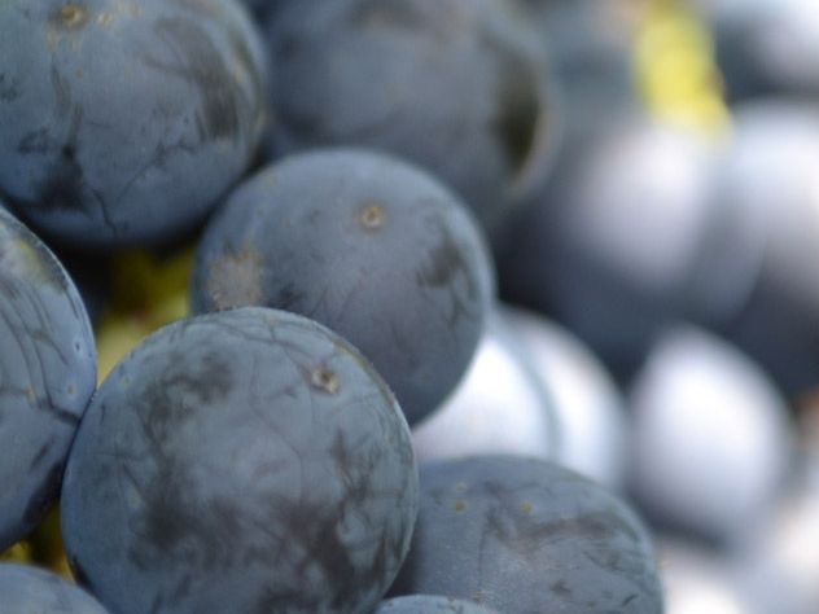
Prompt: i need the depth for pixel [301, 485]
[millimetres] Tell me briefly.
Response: About 114 millimetres from the camera.

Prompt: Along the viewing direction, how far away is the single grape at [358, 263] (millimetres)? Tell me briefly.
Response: 124 millimetres.

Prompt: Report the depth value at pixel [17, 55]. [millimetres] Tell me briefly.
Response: 123 millimetres or so.

